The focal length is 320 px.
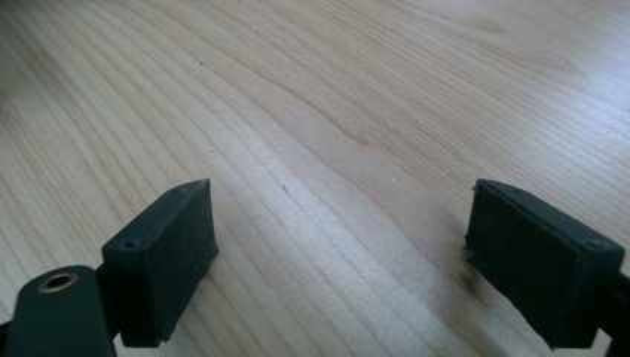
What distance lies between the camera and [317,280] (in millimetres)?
96

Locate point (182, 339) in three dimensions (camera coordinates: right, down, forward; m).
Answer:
(-0.036, 0.044, 0.088)

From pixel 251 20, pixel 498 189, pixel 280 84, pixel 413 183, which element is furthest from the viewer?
pixel 251 20

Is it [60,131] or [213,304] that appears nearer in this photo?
[213,304]

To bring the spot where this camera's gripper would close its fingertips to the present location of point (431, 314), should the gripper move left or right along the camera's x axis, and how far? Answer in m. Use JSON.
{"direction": "right", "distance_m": 0.025}

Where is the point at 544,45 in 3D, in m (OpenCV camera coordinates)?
(0.105, -0.061, 0.146)

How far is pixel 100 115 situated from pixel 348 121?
9.8 centimetres

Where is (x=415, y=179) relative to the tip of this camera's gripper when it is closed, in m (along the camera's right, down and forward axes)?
(0.026, -0.006, 0.000)

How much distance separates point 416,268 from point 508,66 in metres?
0.102

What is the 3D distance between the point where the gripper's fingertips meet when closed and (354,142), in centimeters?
2.2

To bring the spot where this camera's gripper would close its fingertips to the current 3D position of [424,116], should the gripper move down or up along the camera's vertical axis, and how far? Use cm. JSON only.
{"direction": "up", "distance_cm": 3.1}

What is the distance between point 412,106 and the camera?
12.9 centimetres

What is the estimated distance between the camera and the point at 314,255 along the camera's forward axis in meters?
0.100

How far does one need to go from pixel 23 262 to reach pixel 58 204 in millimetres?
20

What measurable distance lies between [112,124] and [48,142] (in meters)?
0.023

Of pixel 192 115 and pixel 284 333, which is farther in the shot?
pixel 192 115

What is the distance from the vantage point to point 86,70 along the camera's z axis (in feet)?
0.454

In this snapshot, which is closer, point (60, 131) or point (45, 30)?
point (60, 131)

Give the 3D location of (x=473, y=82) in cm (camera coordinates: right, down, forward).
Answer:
(6.7, -4.0, 13.5)

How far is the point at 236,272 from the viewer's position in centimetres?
9.7

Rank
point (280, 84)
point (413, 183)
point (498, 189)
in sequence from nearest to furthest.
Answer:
point (498, 189) → point (413, 183) → point (280, 84)

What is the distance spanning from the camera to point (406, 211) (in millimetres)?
107

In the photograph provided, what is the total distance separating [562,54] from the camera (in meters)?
0.143

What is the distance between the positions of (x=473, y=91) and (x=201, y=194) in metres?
0.114

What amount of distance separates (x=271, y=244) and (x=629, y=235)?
11.4 cm

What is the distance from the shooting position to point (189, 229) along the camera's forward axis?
76 mm

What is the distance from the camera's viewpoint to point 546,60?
0.141 metres
